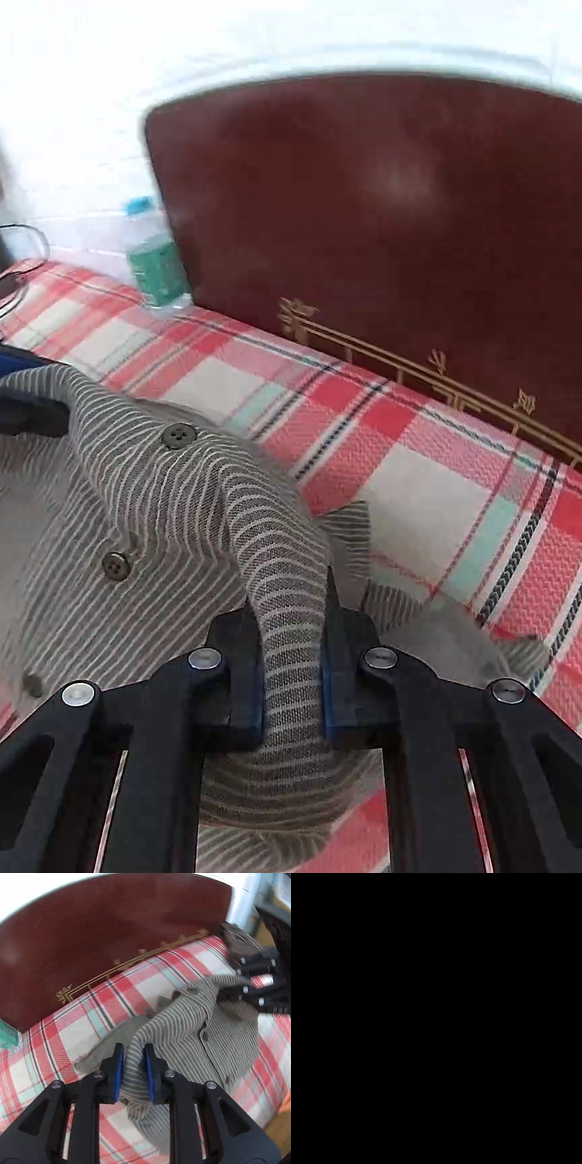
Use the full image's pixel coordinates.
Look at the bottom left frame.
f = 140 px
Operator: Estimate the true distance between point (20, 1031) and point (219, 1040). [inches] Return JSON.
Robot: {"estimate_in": 18.7}
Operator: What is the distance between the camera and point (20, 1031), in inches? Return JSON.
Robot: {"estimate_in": 10.3}
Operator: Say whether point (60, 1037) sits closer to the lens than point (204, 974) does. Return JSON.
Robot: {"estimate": true}
